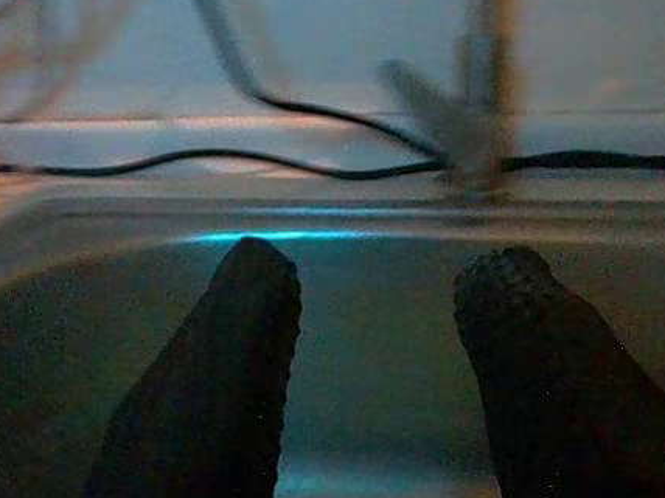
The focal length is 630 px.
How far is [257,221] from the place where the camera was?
1.121 feet

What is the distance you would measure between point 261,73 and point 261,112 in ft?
0.082

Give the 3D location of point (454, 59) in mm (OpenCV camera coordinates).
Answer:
(72, -112, 362)

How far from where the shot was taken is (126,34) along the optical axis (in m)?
0.395

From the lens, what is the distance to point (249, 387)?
71 mm

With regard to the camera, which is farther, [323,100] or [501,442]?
[323,100]

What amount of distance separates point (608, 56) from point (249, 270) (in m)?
0.337

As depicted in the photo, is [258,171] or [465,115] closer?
[465,115]

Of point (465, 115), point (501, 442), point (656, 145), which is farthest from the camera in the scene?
point (656, 145)

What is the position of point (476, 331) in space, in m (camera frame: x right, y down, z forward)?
(0.023, 0.013, 0.099)

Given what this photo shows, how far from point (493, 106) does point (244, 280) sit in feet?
0.870

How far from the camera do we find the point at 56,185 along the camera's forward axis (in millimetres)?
409

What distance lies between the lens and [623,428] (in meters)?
0.063

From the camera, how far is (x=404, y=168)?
15.07 inches

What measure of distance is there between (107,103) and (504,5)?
0.264 m

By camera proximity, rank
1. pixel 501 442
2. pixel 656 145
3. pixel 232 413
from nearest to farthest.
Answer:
pixel 232 413
pixel 501 442
pixel 656 145

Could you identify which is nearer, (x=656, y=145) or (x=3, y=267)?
(x=3, y=267)

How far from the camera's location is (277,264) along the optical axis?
0.321 ft

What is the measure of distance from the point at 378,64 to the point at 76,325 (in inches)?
8.76

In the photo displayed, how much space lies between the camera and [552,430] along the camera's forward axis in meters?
0.071

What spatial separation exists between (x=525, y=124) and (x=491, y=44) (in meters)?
0.081

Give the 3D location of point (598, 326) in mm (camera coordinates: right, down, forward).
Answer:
(33, 10, 77)

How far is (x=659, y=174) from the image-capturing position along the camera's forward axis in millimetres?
363
